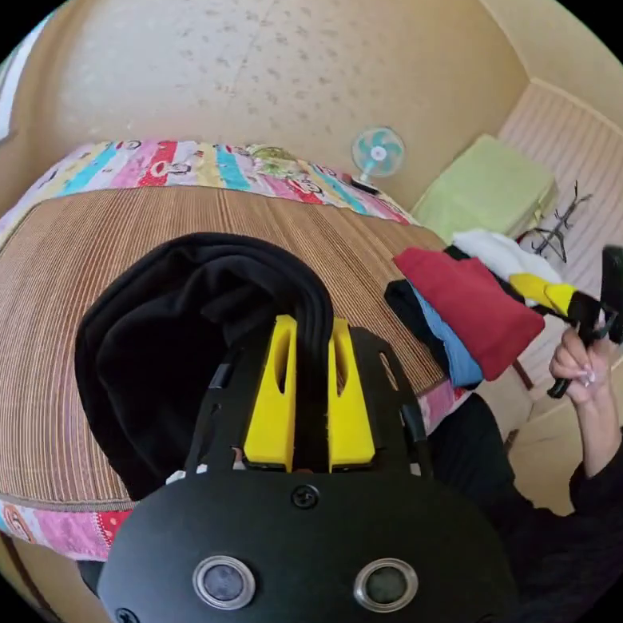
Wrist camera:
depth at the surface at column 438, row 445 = 470 mm.
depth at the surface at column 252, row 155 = 1238 mm.
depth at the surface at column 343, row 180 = 1595 mm.
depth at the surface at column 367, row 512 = 40 mm.
